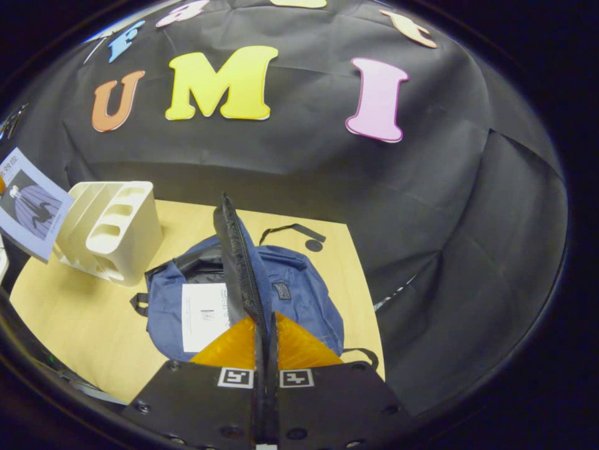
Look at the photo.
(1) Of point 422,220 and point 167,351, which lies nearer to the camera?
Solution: point 167,351
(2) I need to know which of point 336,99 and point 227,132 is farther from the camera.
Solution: point 227,132
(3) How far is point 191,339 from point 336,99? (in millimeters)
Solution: 706 mm
